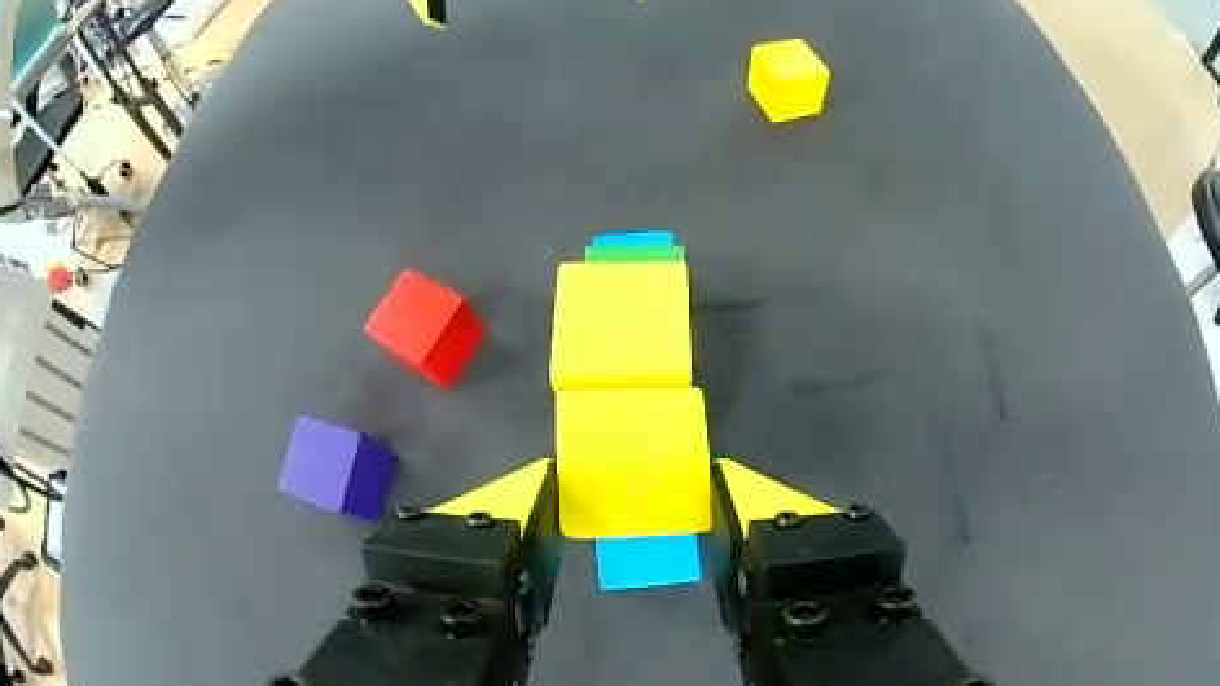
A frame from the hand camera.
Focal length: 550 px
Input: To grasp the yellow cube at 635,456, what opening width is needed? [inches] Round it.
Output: 1 inch
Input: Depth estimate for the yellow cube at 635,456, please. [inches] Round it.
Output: 4 inches
